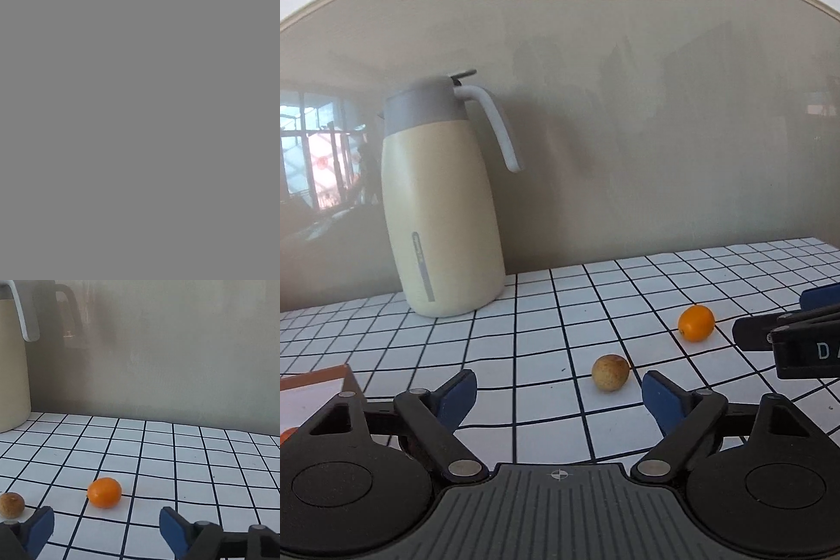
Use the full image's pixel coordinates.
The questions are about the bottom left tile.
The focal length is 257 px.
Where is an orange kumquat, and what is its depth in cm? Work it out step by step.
Location: (103, 492)
Edges: (86, 493), (122, 493)
Span in the image = 122 - 86 = 36 px
Actual span ≈ 3.5 cm
Distance = focal length × actual span / span in the image = 257 × 3.5 / 36 = 25.0 cm
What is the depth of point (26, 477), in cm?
29.8
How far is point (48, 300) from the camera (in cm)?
39.2
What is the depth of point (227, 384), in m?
0.40
